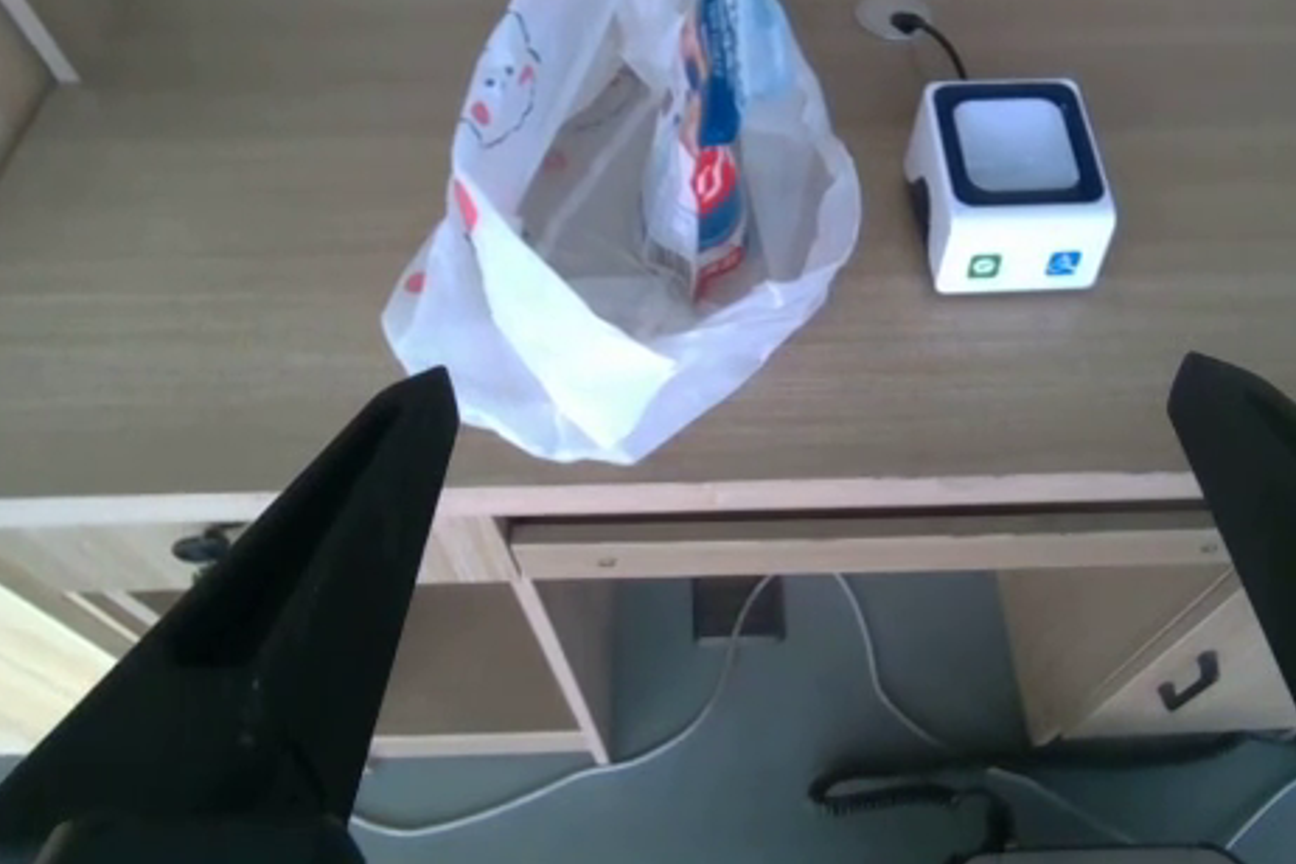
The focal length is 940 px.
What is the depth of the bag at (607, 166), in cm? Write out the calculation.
Physical size ~ 18.6 cm
Edges: (461, 112), (847, 256)
Size in pixels = sqrt((847 - 461)**2 + (256 - 112)**2) = 412 px
Depth = focal length * physical size / size in pixels = 940 * 18.6 / 412 = 42.4 cm
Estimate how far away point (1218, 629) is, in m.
0.680
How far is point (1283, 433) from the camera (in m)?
0.105
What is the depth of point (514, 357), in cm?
42.8
